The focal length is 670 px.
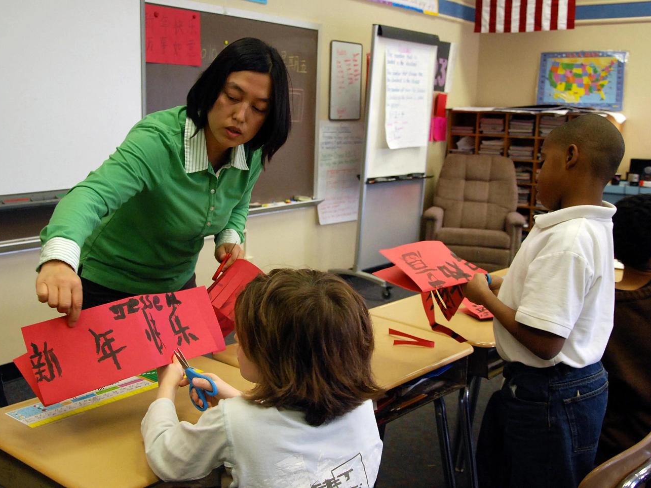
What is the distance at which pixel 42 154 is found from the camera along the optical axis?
2.76m

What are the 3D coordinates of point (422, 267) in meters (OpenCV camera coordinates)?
(0.25, 0.06, 1.72)

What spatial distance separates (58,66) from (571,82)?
4376mm

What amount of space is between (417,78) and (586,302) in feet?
11.6

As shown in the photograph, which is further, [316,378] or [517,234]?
[517,234]

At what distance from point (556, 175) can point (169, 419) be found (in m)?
0.96

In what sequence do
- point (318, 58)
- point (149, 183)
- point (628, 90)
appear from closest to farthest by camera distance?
1. point (149, 183)
2. point (318, 58)
3. point (628, 90)

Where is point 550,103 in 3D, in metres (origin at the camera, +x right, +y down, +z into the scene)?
(1.96, -1.23, 5.78)

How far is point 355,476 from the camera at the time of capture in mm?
1093

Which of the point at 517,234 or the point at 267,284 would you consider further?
the point at 517,234

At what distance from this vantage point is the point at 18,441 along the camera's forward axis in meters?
1.19

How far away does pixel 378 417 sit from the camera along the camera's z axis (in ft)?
5.50

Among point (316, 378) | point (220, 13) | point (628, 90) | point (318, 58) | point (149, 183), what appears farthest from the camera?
point (628, 90)

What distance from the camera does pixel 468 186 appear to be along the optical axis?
5.17 m

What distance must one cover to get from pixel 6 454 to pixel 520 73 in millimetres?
5596

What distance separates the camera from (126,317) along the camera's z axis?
49.6 inches

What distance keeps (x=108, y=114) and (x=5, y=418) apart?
1957 mm

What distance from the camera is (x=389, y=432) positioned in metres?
2.74

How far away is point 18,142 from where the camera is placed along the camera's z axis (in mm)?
2678

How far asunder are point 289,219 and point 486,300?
293 centimetres

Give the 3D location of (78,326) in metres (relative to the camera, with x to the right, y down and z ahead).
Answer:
(-0.43, 0.15, 1.18)

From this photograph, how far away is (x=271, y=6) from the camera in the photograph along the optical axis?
3.93 metres

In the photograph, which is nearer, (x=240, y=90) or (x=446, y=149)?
(x=240, y=90)
